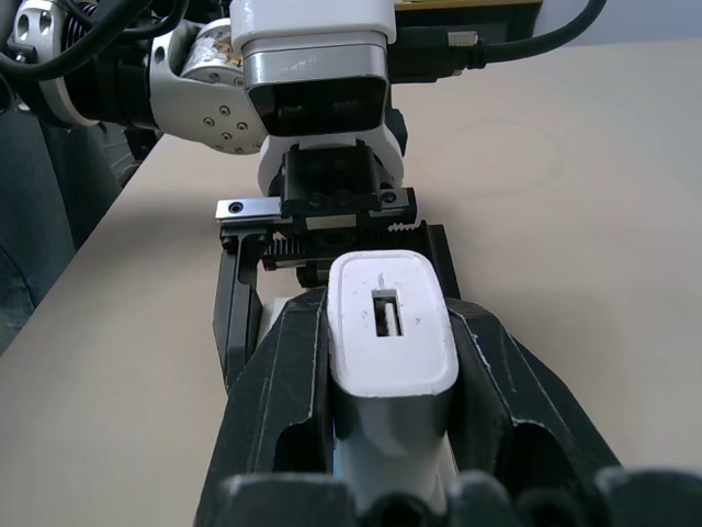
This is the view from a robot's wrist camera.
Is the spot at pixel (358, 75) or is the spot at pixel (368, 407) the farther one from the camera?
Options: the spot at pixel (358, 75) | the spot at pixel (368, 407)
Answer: the spot at pixel (358, 75)
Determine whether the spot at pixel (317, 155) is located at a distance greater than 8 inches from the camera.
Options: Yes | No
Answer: No
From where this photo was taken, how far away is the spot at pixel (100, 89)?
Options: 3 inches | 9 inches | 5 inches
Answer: 9 inches
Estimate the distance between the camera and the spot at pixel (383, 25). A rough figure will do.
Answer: 5 inches
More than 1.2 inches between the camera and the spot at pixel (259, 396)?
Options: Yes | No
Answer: Yes
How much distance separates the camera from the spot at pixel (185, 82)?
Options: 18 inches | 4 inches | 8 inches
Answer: 8 inches
